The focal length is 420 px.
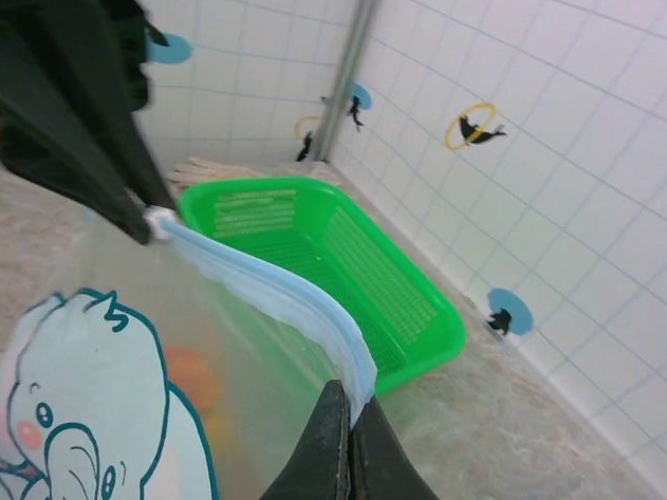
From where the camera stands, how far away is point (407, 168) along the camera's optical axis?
82.3 cm

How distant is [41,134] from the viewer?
13.1cm

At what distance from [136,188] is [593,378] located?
2.155 ft

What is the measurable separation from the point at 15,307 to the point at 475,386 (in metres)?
0.577

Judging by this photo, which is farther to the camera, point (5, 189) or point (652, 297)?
point (5, 189)

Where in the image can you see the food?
(187,377)

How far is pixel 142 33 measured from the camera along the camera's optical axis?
0.189m

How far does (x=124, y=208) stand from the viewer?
0.458ft

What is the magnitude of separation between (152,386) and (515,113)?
0.642 m

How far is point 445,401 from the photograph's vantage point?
1.753 ft

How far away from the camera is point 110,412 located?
163mm

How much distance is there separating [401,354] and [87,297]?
45.2 cm

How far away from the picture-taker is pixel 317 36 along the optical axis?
0.830m

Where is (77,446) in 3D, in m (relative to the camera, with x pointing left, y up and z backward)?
(0.106, -0.081, -0.170)

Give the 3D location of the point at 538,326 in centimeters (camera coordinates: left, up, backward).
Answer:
(-32.3, -12.0, -64.4)

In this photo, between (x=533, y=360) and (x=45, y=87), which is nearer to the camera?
(x=45, y=87)

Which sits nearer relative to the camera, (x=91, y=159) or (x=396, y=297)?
(x=91, y=159)

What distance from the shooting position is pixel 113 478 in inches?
6.14
